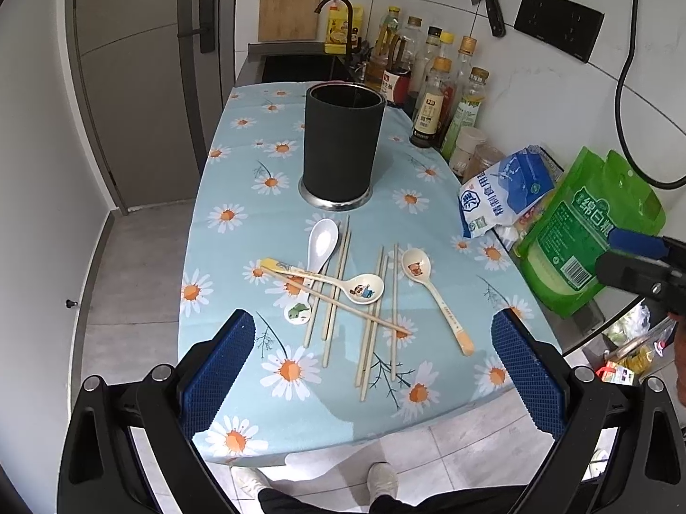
Find the green bag and give the pixel.
Answer: (588, 226)
Give the pixel coordinates of the tape.
Answer: can't see any tape
